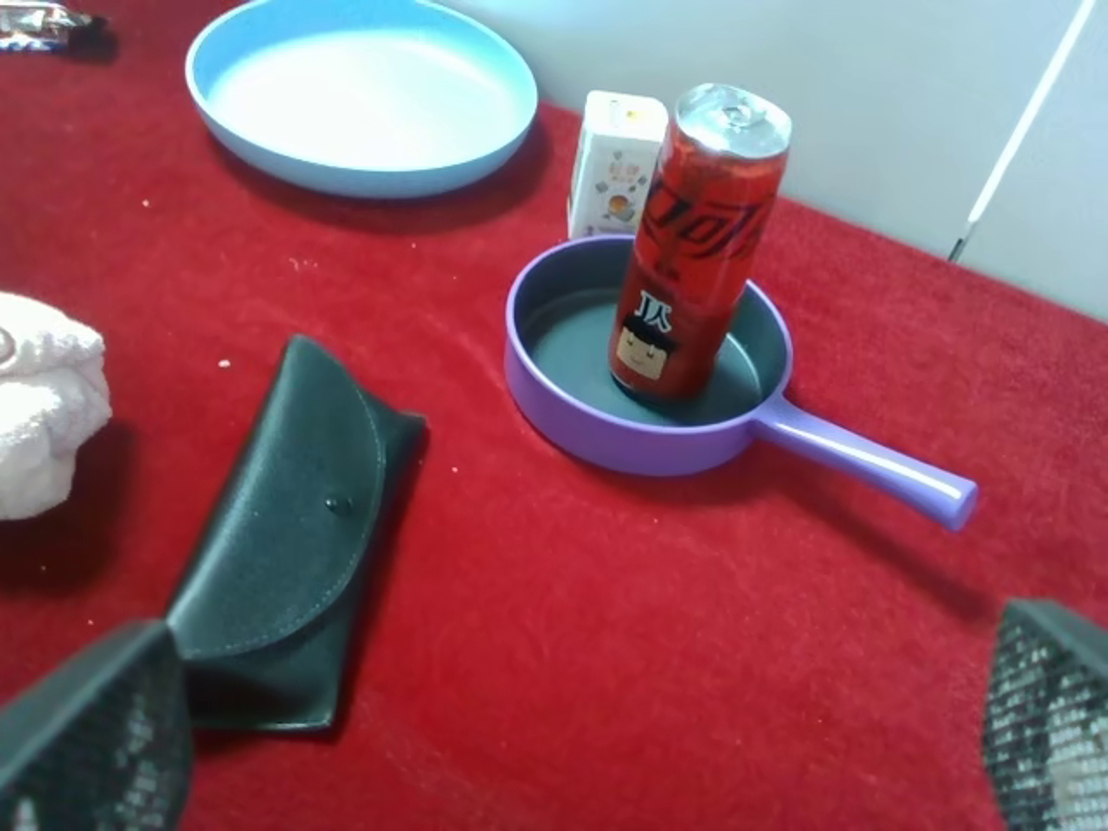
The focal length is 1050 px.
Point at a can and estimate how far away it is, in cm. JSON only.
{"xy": [696, 244], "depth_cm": 45.2}
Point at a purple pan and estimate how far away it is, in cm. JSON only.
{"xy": [650, 442], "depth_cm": 48.0}
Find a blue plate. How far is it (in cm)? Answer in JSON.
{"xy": [359, 97], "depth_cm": 68.3}
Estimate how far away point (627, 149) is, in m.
0.571
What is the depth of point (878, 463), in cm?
46.6
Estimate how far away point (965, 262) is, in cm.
68.7
